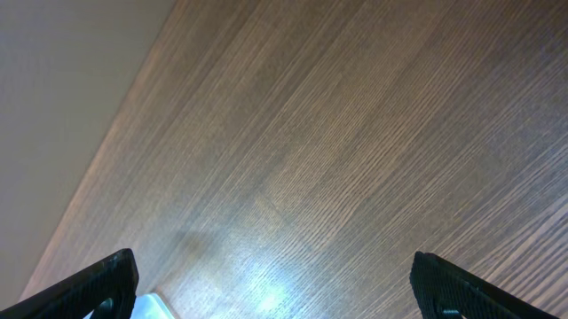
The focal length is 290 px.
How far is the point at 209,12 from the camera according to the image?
1.313 feet

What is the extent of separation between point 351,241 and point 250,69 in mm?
238

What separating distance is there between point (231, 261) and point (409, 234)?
0.692 feet

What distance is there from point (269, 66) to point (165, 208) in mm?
244

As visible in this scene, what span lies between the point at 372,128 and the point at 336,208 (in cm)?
9.2

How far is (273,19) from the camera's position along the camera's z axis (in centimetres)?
35.7

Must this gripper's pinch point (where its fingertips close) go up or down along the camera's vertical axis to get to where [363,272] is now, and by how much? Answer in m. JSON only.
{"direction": "down", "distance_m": 0.082}

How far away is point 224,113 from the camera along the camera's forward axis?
378 mm

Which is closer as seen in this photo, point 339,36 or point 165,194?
point 339,36

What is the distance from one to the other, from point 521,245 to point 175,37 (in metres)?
0.478

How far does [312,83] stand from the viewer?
330 millimetres

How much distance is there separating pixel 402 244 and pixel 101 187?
0.458 metres

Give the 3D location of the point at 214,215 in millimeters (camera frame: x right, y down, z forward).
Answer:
(-87, 75, 374)

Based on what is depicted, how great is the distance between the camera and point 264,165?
0.349m

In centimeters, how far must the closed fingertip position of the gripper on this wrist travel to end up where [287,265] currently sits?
24.9

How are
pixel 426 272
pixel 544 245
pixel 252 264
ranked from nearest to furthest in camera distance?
pixel 426 272
pixel 544 245
pixel 252 264

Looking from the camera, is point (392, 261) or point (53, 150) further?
point (53, 150)

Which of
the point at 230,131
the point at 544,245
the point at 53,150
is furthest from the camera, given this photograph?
the point at 53,150

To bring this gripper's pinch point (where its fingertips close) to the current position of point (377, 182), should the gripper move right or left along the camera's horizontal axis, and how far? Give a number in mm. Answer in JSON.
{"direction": "right", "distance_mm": 98}

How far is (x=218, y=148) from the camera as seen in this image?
0.378 m

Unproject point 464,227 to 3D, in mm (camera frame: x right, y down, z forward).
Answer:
(167, 63, 260)

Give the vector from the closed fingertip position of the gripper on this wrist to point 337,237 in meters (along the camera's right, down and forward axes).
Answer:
(0.060, 0.050, 0.212)

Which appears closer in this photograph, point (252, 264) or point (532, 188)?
point (532, 188)

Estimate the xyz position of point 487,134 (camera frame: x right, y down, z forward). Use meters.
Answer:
(0.186, -0.022, 0.257)

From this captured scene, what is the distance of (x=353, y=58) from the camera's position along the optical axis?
312mm

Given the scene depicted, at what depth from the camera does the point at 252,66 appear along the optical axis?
0.366 meters

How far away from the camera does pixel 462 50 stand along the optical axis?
0.270m
